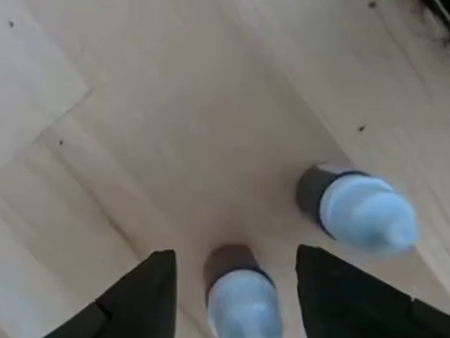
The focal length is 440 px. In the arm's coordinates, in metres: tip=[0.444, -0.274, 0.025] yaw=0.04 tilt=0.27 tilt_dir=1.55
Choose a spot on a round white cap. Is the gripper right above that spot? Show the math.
Round white cap: pixel (245, 319)
Spot straight below the gripper: (226, 240)
Offset right in the image ~ 0.002 m
Offset up in the image ~ -0.013 m
Image right, in the arm's axes = (cos(yaw), sin(yaw)) = (cos(0.04), sin(0.04)) = (0.999, 0.040)
Image up, in the arm's axes = (-sin(yaw), cos(yaw)) = (-0.040, 0.999)
Move = offset right * image right + offset up * image up = 0.002 * (0.999, 0.040) + (-0.013) * (-0.040, 0.999) = (0.003, -0.013) m
Target = tip + move = (0.444, -0.274) + (0.003, -0.013) = (0.447, -0.287) m
Length of the move = sqrt(0.003**2 + (-0.013)**2) = 0.013 m
Lined up (within 0.02 m)? 0.013 < 0.02, so yes
